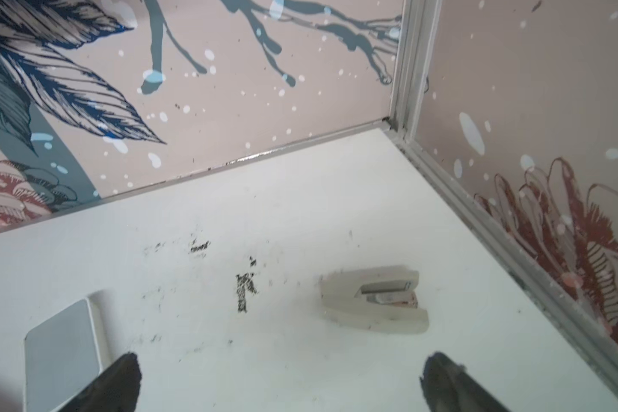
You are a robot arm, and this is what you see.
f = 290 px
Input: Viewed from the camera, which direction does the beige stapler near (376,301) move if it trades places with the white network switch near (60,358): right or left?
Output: left
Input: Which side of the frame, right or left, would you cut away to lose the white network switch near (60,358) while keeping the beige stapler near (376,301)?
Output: left
